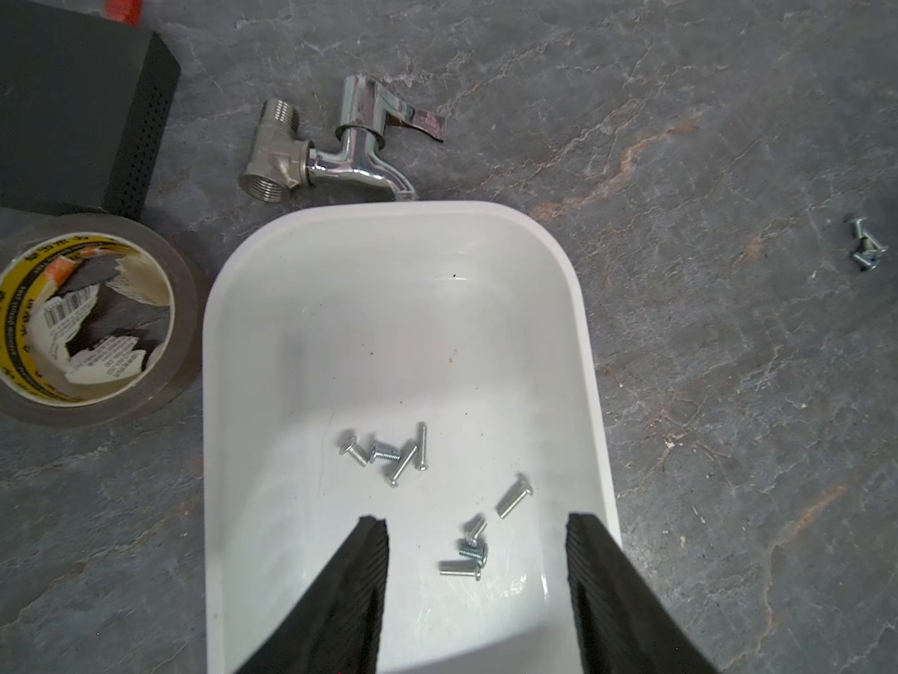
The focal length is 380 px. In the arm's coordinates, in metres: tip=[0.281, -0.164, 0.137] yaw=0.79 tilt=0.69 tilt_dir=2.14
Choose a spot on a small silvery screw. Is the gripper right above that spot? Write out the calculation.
Small silvery screw: pixel (520, 490)
Where the gripper would land: (433, 467)
Offset right in the picture ≈ 0.050 m
Offset up in the picture ≈ -0.014 m
Picture right, in the arm's axes = (cos(yaw), sin(yaw)) = (cos(0.79), sin(0.79)) = (0.704, 0.710)
Picture up, in the arm's axes = (-sin(yaw), cos(yaw)) = (-0.710, 0.704)
Move = offset right × picture right + offset up × picture up = 0.050 × (0.704, 0.710) + (-0.014) × (-0.710, 0.704) = (0.045, 0.026) m
Goal = tip + move = (0.281, -0.164) + (0.045, 0.026) = (0.326, -0.138) m
Distance to move = √(0.045² + 0.026²) = 0.052 m
Lined up (within 0.02 m)? 0.052 ≥ 0.02, so no
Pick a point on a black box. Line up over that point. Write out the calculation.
Black box: pixel (49, 85)
Where the gripper would land: (433, 467)
Offset right in the picture ≈ -0.201 m
Offset up in the picture ≈ 0.181 m
Picture right, in the arm's axes = (cos(yaw), sin(yaw)) = (cos(0.79), sin(0.79)) = (0.704, 0.710)
Picture up, in the arm's axes = (-sin(yaw), cos(yaw)) = (-0.710, 0.704)
Move = offset right × picture right + offset up × picture up = -0.201 × (0.704, 0.710) + 0.181 × (-0.710, 0.704) = (-0.270, -0.015) m
Goal = tip + move = (0.281, -0.164) + (-0.270, -0.015) = (0.011, -0.179) m
Distance to move = √((-0.270)² + (-0.015)²) = 0.270 m
Lined up before the move (within 0.02 m)? 0.270 ≥ 0.02, so no
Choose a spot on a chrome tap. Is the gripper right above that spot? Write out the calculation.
Chrome tap: pixel (288, 164)
Where the gripper would land: (433, 467)
Offset right in the picture ≈ -0.084 m
Offset up in the picture ≈ 0.155 m
Picture right, in the arm's axes = (cos(yaw), sin(yaw)) = (cos(0.79), sin(0.79)) = (0.704, 0.710)
Picture up, in the arm's axes = (-sin(yaw), cos(yaw)) = (-0.710, 0.704)
Move = offset right × picture right + offset up × picture up = -0.084 × (0.704, 0.710) + 0.155 × (-0.710, 0.704) = (-0.169, 0.049) m
Goal = tip + move = (0.281, -0.164) + (-0.169, 0.049) = (0.112, -0.115) m
Distance to move = √((-0.169)² + 0.049²) = 0.176 m
Lined up (within 0.02 m)? 0.176 ≥ 0.02, so no
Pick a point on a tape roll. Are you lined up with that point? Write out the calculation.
Tape roll: pixel (26, 394)
Where the gripper would land: (433, 467)
Offset right in the picture ≈ -0.190 m
Offset up in the picture ≈ 0.037 m
Picture right, in the arm's axes = (cos(yaw), sin(yaw)) = (cos(0.79), sin(0.79)) = (0.704, 0.710)
Picture up, in the arm's axes = (-sin(yaw), cos(yaw)) = (-0.710, 0.704)
Move = offset right × picture right + offset up × picture up = -0.190 × (0.704, 0.710) + 0.037 × (-0.710, 0.704) = (-0.160, -0.109) m
Goal = tip + move = (0.281, -0.164) + (-0.160, -0.109) = (0.121, -0.273) m
Distance to move = √((-0.160)² + (-0.109)²) = 0.194 m
Lined up (within 0.02 m)? 0.194 ≥ 0.02, so no
